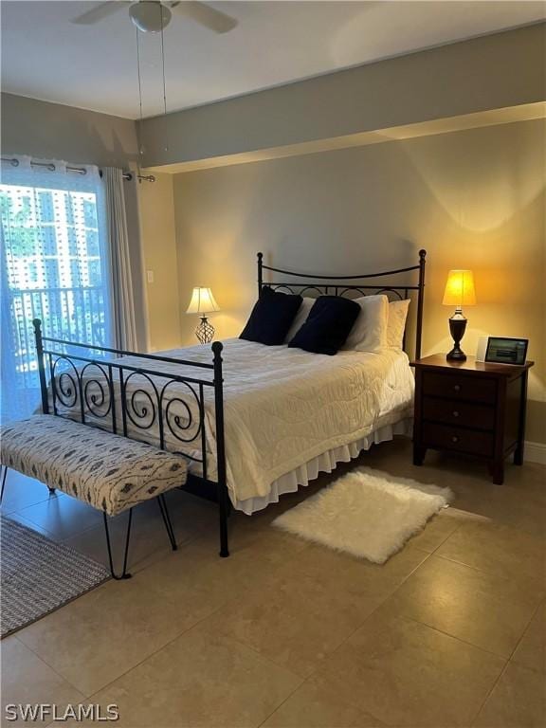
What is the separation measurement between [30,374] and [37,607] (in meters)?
2.47

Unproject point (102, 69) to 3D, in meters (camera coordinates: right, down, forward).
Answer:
(-1.14, -1.97, 3.66)

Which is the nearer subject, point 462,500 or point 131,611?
point 131,611

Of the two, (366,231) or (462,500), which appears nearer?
(462,500)

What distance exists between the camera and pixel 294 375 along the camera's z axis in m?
3.23

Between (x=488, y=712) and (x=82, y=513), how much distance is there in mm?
2261

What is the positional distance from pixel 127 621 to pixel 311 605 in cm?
75

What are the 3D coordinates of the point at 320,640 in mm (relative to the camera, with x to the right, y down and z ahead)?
(182, 1051, 2080)

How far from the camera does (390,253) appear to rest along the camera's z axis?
4.18m

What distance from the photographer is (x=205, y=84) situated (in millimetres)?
4008

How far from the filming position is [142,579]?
248cm

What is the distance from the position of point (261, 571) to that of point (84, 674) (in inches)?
34.0

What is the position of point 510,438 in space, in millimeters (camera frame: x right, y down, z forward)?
(1521, 477, 3504)

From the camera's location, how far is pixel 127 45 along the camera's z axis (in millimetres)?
3256

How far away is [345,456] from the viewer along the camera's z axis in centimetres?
347

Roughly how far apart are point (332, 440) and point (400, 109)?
2192 millimetres

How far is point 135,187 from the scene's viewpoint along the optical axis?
200 inches

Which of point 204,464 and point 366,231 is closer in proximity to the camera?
point 204,464

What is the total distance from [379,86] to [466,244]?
3.95 ft

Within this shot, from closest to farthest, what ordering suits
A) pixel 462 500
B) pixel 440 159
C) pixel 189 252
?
pixel 462 500
pixel 440 159
pixel 189 252

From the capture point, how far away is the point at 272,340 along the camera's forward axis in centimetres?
425

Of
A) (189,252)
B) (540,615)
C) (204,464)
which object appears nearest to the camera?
(540,615)

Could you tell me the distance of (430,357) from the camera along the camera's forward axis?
3783 millimetres
